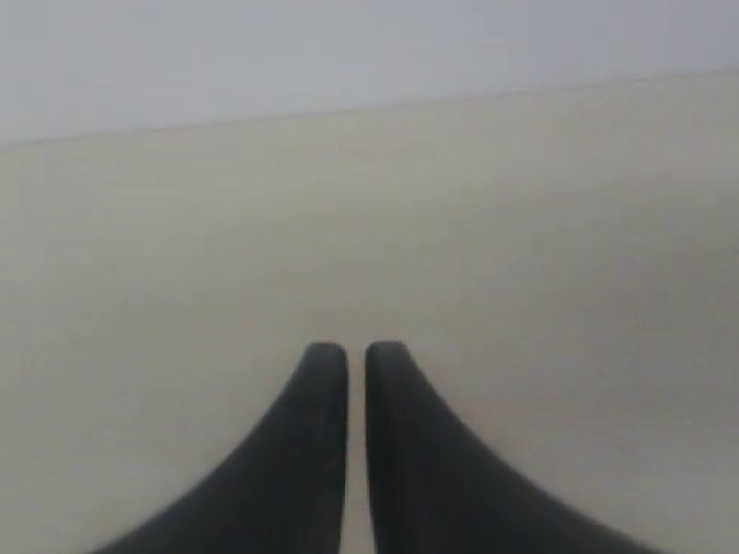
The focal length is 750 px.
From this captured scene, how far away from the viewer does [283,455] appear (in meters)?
0.08

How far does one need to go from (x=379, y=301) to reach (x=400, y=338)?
0.04m

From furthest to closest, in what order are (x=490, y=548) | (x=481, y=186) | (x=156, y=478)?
(x=481, y=186) → (x=156, y=478) → (x=490, y=548)

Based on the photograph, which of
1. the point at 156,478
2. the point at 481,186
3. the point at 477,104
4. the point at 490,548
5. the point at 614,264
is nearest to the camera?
the point at 490,548

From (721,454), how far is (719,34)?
39.8 centimetres

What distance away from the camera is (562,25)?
602 millimetres

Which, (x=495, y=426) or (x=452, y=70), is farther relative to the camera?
(x=452, y=70)

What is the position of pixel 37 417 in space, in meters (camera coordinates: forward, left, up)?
(0.403, 0.175, -0.073)

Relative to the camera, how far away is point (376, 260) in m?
0.48

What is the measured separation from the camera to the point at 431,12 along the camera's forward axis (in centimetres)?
60.1

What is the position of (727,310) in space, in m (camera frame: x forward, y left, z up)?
(0.412, -0.192, -0.017)

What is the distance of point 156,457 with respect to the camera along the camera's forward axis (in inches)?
14.68

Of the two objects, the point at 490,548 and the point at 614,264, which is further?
the point at 614,264

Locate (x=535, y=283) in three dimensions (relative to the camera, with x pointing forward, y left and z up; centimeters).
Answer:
(44.8, -9.8, -0.3)

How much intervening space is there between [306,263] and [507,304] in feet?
0.44

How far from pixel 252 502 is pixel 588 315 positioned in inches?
14.70

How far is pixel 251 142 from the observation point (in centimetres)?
64.2

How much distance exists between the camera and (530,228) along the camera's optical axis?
19.45 inches

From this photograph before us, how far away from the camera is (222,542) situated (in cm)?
6.3

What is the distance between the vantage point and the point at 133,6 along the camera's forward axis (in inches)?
24.18

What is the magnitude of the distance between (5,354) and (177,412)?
12.9 centimetres

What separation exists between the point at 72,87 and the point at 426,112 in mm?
319

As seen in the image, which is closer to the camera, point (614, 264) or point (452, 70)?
point (614, 264)
